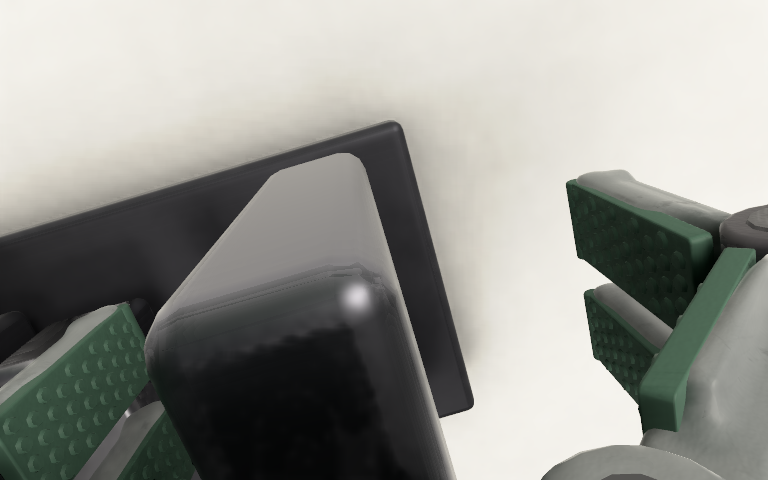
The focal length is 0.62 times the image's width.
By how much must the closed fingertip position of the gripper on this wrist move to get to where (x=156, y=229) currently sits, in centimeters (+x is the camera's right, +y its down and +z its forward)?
(-7.9, -2.7, 4.9)

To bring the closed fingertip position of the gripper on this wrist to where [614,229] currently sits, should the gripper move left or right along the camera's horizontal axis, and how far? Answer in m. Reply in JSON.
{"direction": "right", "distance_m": 0.050}

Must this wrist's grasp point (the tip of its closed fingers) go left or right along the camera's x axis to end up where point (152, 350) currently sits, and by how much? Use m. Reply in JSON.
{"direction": "left", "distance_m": 0.019}

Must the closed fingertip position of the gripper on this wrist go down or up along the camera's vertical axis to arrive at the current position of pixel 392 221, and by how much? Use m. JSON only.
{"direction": "up", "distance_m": 0.031}

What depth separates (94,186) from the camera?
0.644ft

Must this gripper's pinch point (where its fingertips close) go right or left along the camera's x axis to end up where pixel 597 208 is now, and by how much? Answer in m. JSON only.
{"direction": "right", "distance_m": 0.049}

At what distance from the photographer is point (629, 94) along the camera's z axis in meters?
0.203

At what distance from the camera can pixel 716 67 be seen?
7.97 inches

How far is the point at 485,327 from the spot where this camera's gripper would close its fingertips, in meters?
0.118

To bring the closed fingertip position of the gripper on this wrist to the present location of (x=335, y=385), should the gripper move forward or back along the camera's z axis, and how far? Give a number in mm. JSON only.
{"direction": "back", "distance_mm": 79}

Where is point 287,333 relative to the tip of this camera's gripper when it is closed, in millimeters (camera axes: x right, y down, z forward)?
(-5, -15, -81)

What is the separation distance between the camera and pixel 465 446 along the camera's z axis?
0.823 ft

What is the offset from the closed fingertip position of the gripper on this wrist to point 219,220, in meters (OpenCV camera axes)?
(-0.056, -0.031, 0.050)

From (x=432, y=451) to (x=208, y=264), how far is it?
3.5cm

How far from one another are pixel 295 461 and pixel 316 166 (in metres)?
0.078

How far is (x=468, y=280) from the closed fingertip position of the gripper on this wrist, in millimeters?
105

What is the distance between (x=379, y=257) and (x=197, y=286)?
20 mm

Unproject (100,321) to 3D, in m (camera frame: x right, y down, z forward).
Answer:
(-0.067, 0.019, 0.113)

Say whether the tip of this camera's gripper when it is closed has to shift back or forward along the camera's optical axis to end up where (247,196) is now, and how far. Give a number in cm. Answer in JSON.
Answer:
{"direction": "forward", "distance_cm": 4.8}

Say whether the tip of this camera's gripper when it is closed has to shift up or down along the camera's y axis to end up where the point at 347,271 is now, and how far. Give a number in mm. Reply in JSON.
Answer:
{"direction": "up", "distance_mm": 20}
